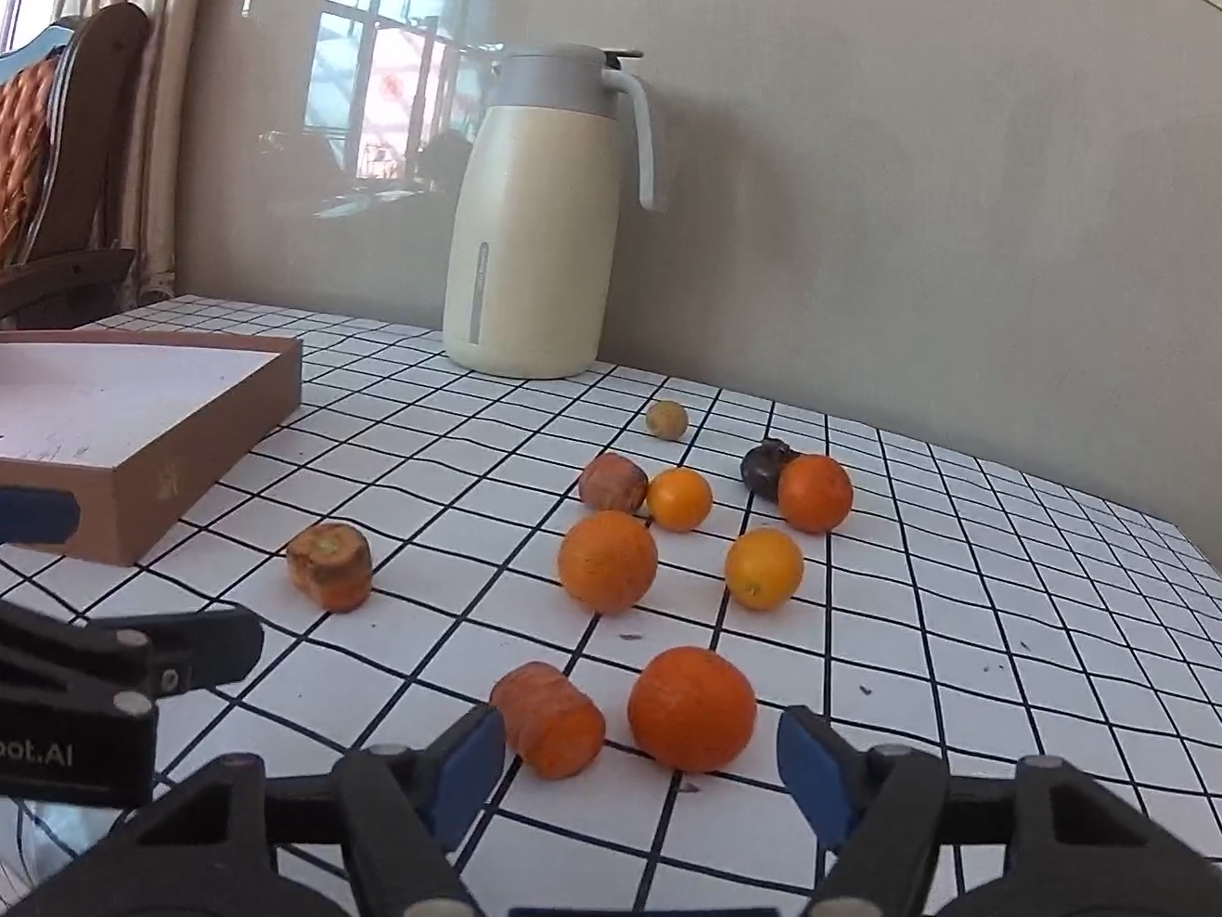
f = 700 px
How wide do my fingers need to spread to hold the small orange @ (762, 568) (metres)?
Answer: Roughly 0.036m.
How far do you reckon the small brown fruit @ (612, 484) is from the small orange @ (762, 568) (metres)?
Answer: Roughly 0.094m.
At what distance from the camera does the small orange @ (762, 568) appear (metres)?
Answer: Roughly 0.291m.
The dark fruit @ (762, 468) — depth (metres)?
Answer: Roughly 0.403m.
